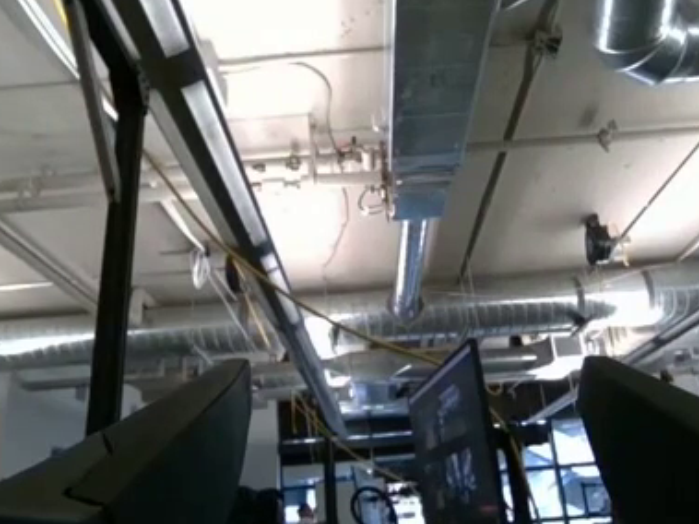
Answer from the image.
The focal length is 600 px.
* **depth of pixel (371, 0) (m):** 2.21
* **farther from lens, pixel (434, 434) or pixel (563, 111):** pixel (563, 111)
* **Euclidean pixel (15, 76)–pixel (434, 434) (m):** 2.16
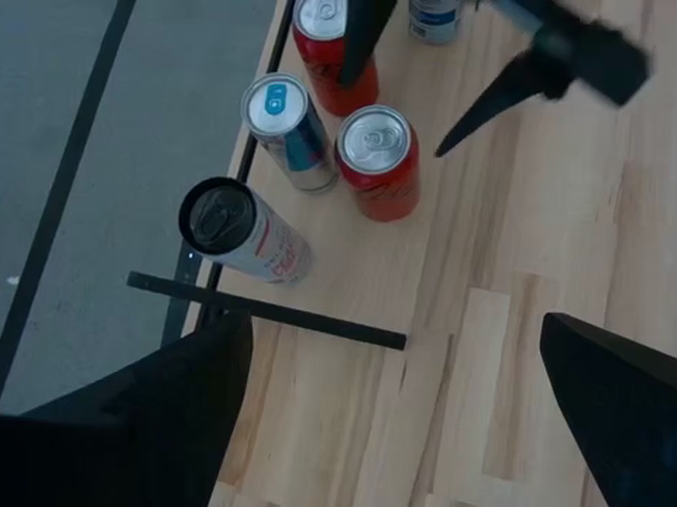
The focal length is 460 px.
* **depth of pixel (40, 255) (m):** 1.53
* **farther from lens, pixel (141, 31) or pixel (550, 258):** pixel (141, 31)
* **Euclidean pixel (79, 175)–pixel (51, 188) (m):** 0.11
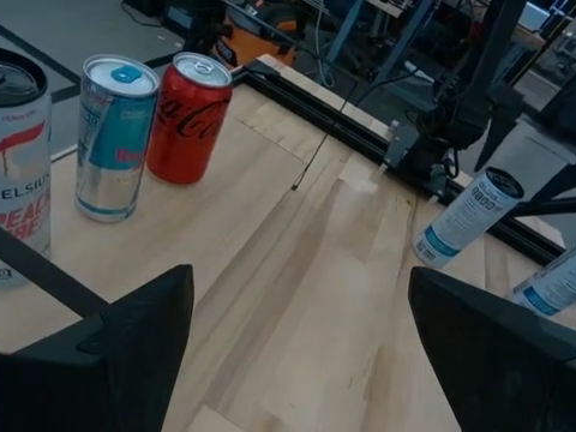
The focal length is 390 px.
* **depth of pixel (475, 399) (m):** 0.08
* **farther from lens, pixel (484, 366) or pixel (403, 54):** pixel (403, 54)
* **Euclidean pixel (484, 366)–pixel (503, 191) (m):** 0.46
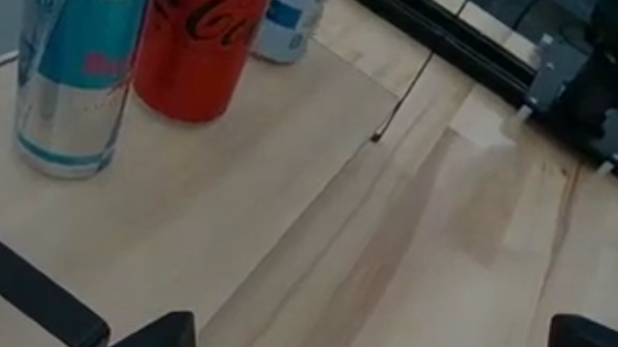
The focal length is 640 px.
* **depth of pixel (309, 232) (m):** 0.46
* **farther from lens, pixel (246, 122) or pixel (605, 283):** pixel (605, 283)
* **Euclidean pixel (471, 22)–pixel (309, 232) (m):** 0.47
